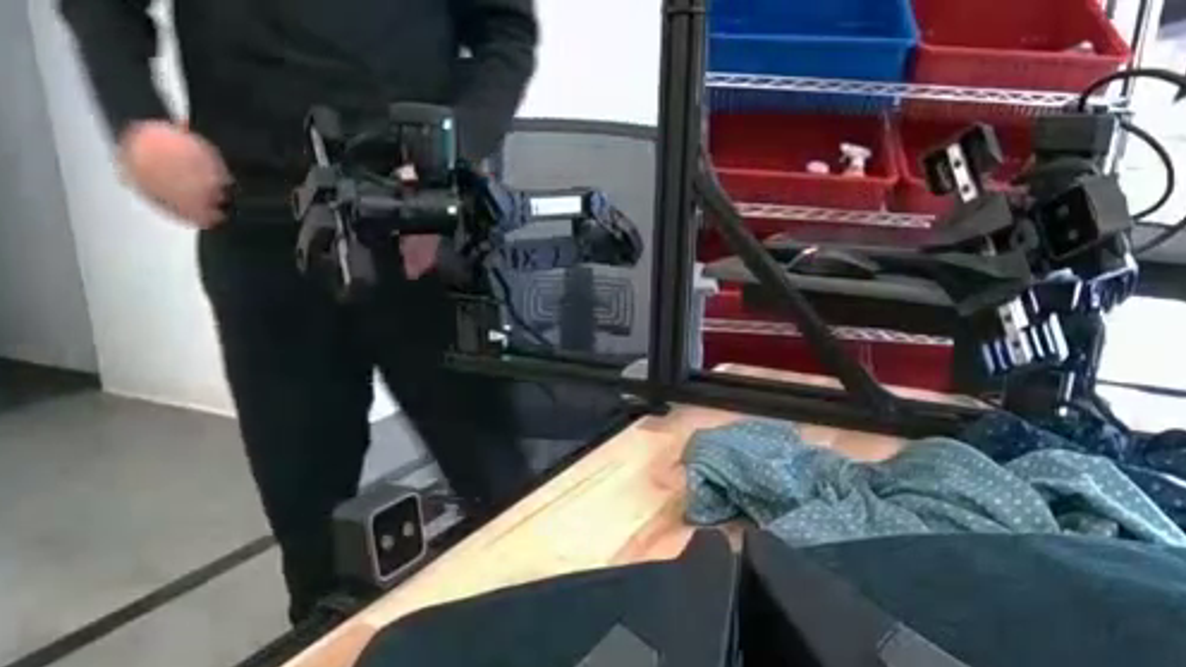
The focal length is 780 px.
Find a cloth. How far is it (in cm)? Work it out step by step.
Location: (818, 498)
Edge pixels: (690, 473), (1168, 520)
Size in pixels = sqrt((1168 - 690)**2 + (520 - 473)**2) = 480 px
Real size ~ 28.2 cm
Depth = focal length * real size / size in pixels = 780 * 28.2 / 480 = 45.8 cm
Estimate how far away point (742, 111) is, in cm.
244.5
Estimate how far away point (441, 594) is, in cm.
42.6
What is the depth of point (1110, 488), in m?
0.41
